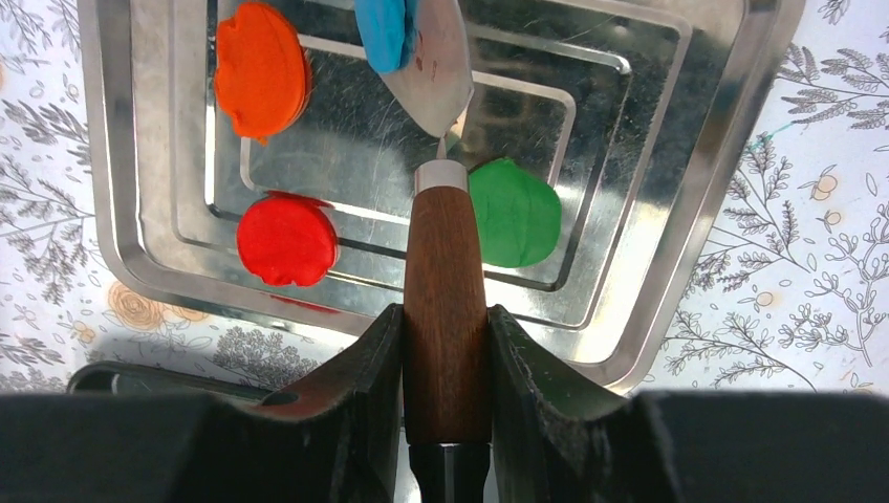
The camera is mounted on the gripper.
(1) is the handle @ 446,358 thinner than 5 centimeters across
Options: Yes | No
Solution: Yes
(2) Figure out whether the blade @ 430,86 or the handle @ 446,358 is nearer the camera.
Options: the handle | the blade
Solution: the handle
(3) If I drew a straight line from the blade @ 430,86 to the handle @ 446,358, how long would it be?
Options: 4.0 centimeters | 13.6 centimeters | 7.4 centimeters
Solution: 13.6 centimeters
